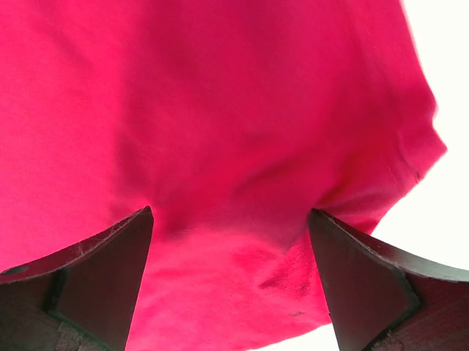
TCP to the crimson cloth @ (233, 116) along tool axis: 2.1 centimetres
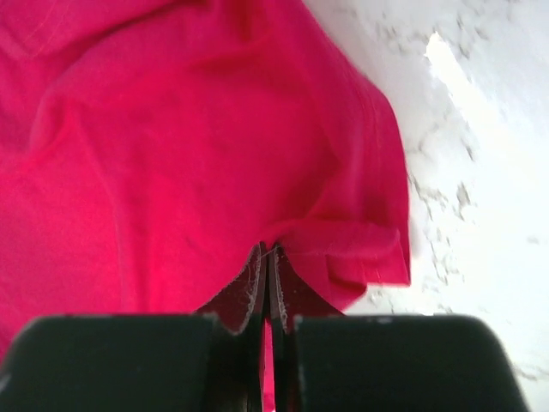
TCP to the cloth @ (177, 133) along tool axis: 6.5 centimetres
